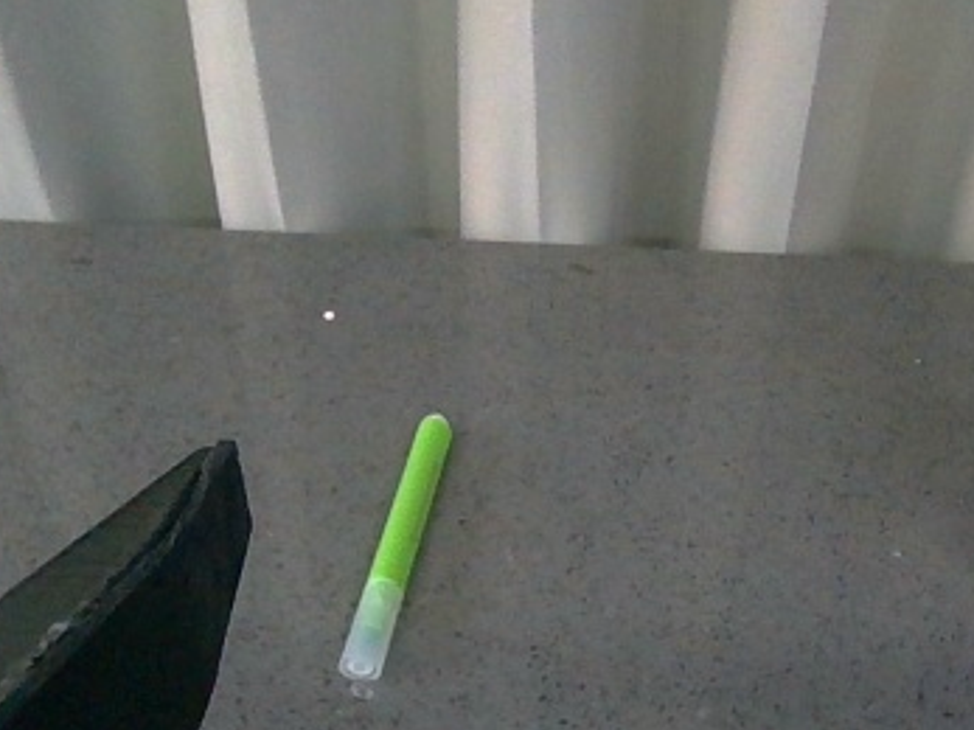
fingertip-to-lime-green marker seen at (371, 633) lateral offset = left by 0.09 m
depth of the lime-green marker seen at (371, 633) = 0.41 m
